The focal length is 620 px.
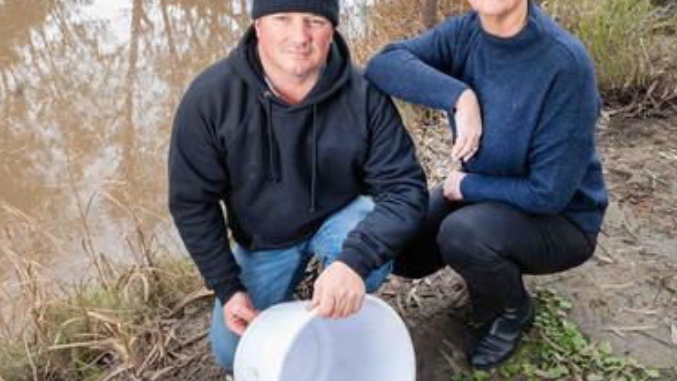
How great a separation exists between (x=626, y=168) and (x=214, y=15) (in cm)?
404

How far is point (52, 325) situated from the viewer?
2.17 m

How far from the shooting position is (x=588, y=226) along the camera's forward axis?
1.75m

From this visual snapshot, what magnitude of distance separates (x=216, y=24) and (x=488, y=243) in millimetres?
4263

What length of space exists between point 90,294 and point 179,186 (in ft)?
3.04

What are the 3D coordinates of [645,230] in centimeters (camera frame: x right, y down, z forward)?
(118, 15, 232)

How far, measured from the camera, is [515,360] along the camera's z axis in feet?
6.08

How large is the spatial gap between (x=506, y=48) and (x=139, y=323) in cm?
152

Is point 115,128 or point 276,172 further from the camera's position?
point 115,128

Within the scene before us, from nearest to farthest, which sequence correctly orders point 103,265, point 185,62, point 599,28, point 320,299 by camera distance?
point 320,299
point 103,265
point 599,28
point 185,62

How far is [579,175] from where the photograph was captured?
160cm

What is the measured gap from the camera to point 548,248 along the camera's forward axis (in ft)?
5.63

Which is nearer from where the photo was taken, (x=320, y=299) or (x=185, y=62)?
(x=320, y=299)

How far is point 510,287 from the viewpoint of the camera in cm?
175

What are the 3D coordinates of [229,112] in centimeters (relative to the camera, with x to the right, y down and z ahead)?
(-27, -20, 159)

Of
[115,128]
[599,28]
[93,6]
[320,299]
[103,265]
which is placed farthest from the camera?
[93,6]

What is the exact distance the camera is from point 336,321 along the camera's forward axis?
1.82m

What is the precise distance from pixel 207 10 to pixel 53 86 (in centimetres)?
185

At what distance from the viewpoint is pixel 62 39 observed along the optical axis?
493cm

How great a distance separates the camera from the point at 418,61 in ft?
5.79

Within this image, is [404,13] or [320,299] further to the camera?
[404,13]

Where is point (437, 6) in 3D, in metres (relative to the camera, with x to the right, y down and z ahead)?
(0.62, -1.16, 3.81)

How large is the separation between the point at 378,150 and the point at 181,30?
3.99 meters
